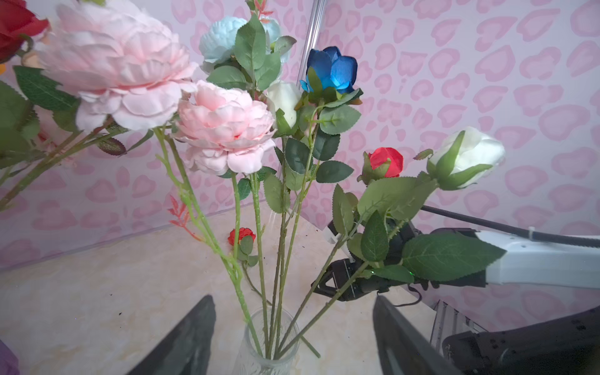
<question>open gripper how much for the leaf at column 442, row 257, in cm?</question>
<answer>It's about 3.7 cm across.</answer>
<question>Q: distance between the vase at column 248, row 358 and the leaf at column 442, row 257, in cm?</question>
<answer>Around 22.2 cm, point to point.</answer>
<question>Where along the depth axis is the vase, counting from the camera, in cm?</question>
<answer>Depth: 23.4 cm.</answer>
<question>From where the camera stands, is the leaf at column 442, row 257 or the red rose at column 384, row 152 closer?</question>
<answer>The leaf.</answer>
